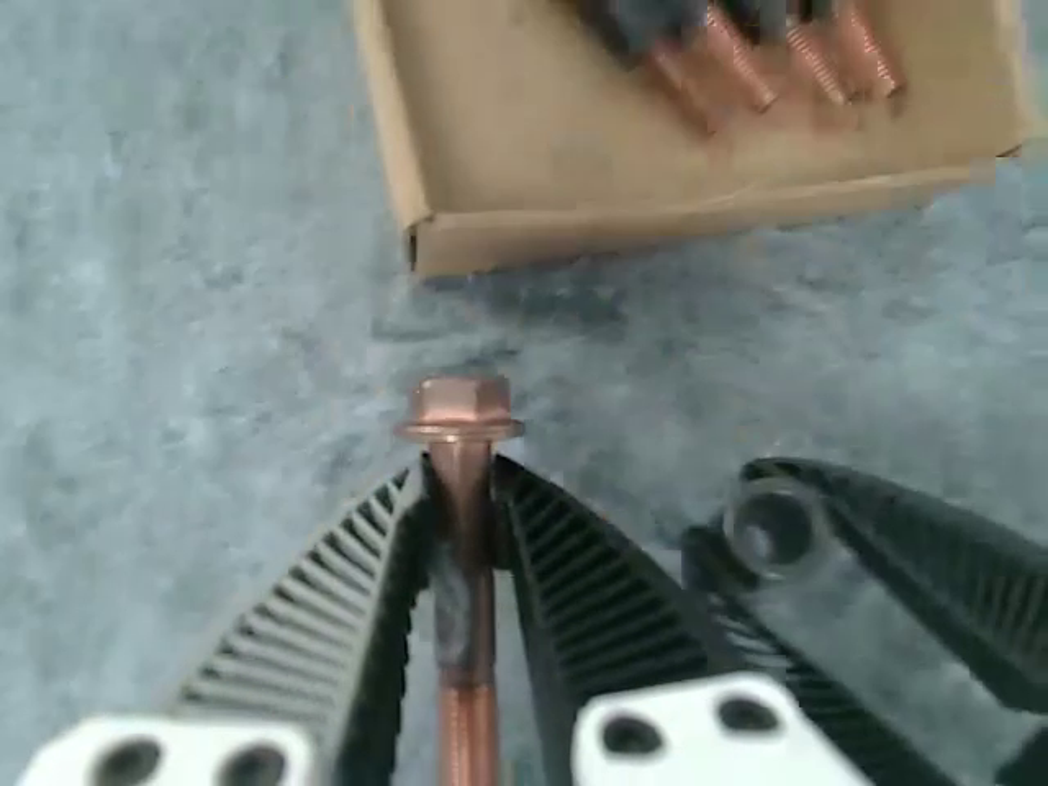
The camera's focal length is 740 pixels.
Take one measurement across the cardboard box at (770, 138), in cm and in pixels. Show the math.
Real size ≈ 16.1 cm
Edge pixels: (380, 138), (1029, 138)
Size in the image = 1029 - 380 = 649 px
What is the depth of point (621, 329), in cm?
19.7
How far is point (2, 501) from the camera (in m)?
0.167
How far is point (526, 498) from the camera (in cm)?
11.5
